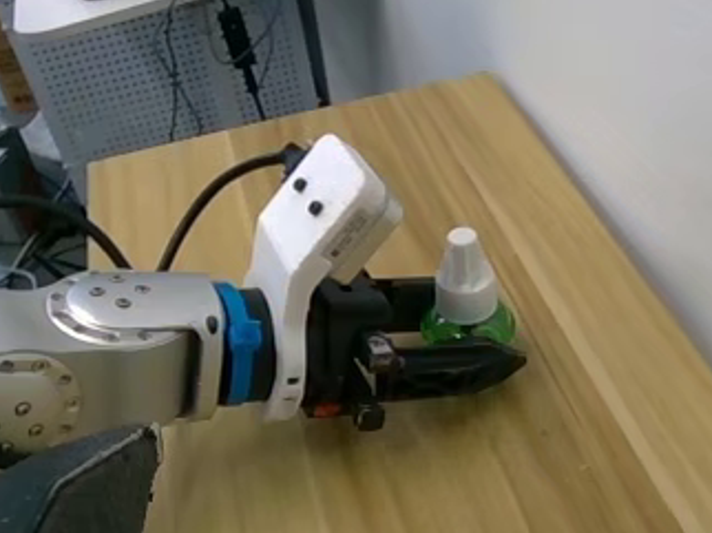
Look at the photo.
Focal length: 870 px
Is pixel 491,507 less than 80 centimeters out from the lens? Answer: Yes.
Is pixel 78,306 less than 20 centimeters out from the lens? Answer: No.
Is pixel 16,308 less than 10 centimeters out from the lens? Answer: No.
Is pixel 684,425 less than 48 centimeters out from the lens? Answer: Yes.
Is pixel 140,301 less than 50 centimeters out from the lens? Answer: Yes.
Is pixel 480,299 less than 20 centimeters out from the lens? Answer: No.
